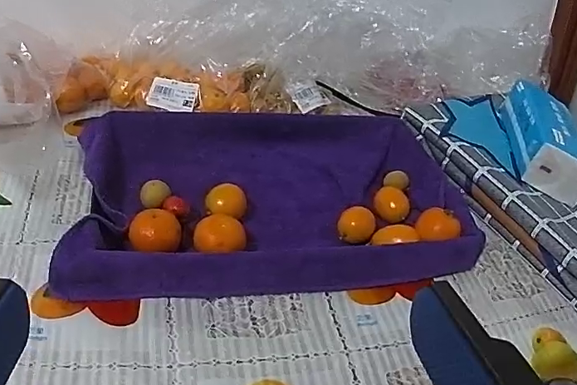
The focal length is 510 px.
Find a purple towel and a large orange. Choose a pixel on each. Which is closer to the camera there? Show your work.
Purple towel: pixel (300, 170), depth ≈ 51.6 cm
Large orange: pixel (152, 229), depth ≈ 38.7 cm
Depths: 38.7 < 51.6
Answer: large orange
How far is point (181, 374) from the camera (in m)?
0.314
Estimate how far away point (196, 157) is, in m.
0.521
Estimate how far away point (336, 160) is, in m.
0.531
